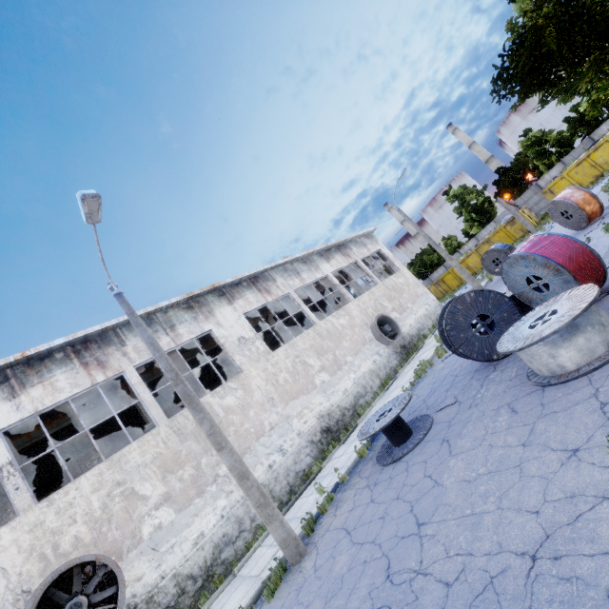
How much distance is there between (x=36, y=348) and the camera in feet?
35.3

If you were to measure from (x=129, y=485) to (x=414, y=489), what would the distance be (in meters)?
9.19

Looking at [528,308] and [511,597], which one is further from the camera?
[528,308]

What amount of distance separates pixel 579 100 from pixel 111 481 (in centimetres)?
7970

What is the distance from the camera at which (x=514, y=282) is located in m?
8.82

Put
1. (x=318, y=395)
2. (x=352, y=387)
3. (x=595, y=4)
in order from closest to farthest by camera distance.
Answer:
(x=595, y=4) < (x=318, y=395) < (x=352, y=387)

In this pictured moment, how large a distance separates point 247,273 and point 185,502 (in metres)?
11.2

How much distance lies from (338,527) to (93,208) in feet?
32.9

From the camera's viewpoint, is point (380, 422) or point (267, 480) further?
point (267, 480)

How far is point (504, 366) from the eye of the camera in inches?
317

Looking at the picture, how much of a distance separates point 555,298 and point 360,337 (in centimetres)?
1294

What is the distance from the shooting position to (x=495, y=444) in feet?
18.0

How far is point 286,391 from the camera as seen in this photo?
48.4 ft

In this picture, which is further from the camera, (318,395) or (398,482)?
(318,395)

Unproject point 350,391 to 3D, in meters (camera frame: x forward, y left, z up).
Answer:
(16.48, -2.50, -4.71)

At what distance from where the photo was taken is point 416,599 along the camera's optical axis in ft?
12.9

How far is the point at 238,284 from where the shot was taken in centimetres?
1734

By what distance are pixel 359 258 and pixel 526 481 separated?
2153 centimetres

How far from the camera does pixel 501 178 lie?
41.0 meters

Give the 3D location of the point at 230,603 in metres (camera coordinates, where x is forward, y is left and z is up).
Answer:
(7.93, 1.92, -7.80)

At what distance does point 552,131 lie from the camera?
3544 cm

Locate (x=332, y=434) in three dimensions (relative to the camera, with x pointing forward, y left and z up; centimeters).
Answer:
(1451, -134, -619)

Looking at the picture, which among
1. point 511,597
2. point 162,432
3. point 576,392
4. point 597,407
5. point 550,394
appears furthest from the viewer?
point 162,432
